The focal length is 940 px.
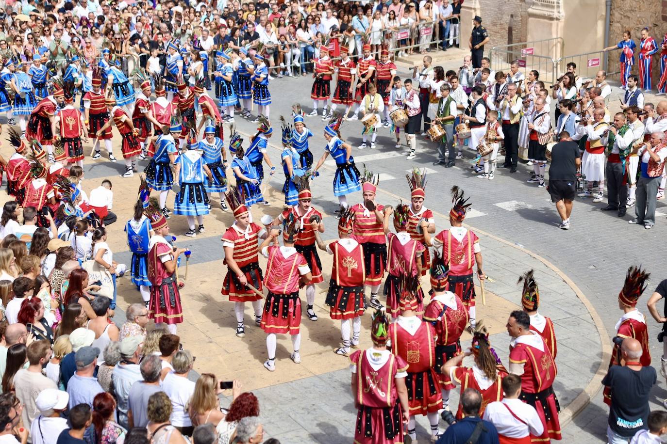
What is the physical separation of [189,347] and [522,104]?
32.1 ft

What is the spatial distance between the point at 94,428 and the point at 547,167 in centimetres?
1394

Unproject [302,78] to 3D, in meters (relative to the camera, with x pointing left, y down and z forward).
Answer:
(0.91, -4.26, 27.86)

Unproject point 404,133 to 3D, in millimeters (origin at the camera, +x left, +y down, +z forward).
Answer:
(-1704, -2138, 22688)

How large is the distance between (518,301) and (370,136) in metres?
9.14

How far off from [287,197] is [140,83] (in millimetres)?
8770

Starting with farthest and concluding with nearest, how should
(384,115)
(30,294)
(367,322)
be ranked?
1. (384,115)
2. (367,322)
3. (30,294)

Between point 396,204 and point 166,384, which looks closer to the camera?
point 166,384

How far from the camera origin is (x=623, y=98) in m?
23.0

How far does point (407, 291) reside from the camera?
955 centimetres

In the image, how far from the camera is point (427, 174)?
1952 centimetres

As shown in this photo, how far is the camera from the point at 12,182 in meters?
16.4

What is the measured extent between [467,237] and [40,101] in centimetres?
1114

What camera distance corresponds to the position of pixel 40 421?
8055mm

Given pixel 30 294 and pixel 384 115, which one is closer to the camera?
pixel 30 294

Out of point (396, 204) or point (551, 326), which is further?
point (396, 204)

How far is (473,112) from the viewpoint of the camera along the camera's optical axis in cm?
1930

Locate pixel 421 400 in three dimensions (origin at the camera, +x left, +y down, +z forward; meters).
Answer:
(-0.90, 1.83, 9.62)

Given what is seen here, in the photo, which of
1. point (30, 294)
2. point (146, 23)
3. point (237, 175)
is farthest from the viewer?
point (146, 23)

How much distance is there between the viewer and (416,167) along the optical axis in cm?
1981

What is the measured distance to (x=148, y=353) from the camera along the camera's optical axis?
8.88 meters

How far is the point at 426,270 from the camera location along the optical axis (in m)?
13.3

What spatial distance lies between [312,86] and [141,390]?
16983mm
